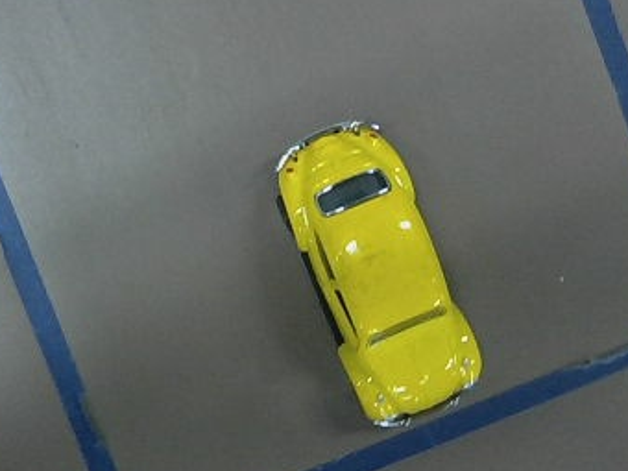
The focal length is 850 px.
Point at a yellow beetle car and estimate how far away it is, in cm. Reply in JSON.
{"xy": [409, 351], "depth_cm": 29.6}
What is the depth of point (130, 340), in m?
0.321
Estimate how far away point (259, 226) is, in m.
0.321
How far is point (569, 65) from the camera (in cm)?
32.4
